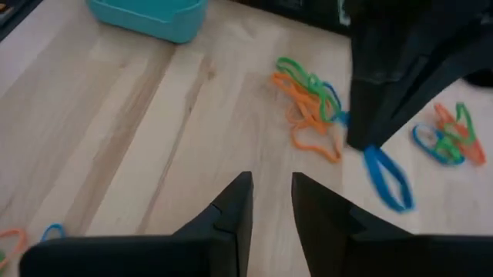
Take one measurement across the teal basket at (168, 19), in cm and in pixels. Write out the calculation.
Real size ≈ 12.2 cm
Edges: (104, 21), (202, 21)
Size in pixels = 202 − 104 = 98 px
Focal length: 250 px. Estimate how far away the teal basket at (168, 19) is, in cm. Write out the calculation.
Depth = focal length × real size ÷ size in pixels = 250 × 12.2 ÷ 98 = 31.1 cm
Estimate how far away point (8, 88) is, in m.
0.259
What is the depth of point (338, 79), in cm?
35.6
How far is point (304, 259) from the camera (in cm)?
24.0
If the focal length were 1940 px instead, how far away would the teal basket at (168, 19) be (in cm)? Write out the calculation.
Depth = focal length × real size ÷ size in pixels = 1940 × 12.2 ÷ 98 = 241.5 cm
